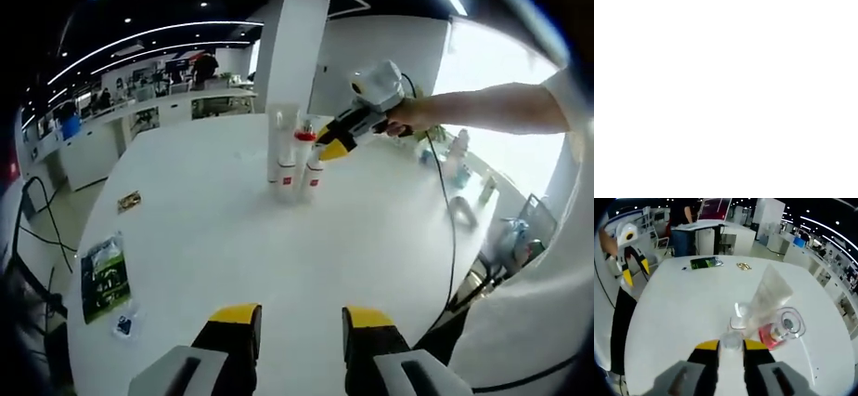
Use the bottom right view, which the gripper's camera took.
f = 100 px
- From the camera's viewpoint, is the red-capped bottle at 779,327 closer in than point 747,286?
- Yes.
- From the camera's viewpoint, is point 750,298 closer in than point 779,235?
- Yes.
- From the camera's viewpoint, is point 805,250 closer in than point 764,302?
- No.
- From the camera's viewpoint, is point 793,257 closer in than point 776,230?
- Yes.
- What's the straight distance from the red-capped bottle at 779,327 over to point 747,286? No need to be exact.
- About 290 mm.
